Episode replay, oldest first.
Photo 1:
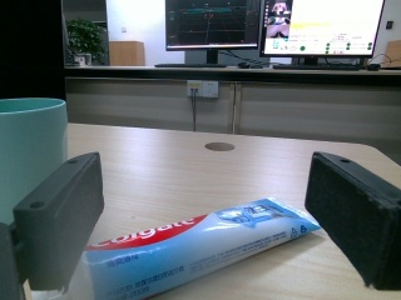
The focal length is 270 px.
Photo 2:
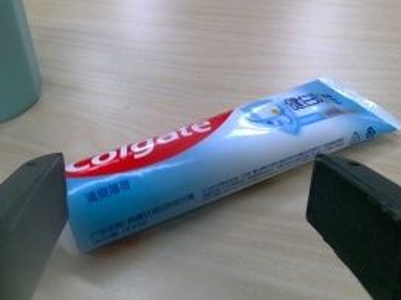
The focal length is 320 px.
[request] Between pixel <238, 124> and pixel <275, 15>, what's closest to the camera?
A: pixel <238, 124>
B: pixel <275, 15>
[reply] A
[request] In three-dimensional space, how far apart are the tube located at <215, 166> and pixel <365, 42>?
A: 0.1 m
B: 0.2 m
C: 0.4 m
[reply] B
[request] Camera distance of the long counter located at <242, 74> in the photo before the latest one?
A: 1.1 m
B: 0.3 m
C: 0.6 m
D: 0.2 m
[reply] A
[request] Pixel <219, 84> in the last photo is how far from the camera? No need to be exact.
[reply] 0.2 m
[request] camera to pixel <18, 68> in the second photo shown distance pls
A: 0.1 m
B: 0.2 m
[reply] B
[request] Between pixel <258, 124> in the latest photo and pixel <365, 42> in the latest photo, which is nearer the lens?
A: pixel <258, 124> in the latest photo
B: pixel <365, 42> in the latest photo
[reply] A
